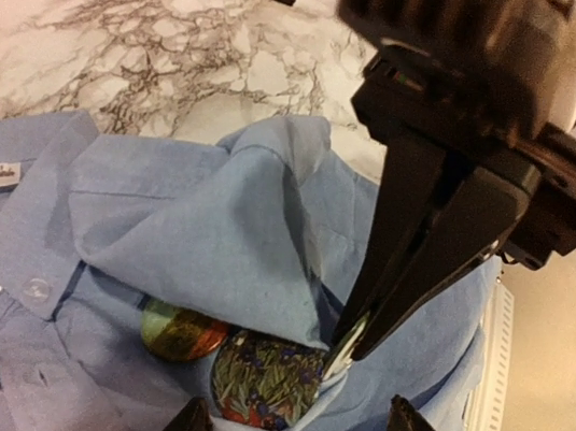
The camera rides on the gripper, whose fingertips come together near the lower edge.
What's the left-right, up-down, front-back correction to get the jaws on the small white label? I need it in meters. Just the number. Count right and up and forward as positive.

[-0.163, 0.049, 0.092]

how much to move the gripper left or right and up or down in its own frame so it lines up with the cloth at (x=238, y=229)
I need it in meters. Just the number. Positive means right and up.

[-0.020, 0.038]

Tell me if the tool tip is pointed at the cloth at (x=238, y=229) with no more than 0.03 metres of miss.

nope

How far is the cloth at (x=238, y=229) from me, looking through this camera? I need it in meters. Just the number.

0.117

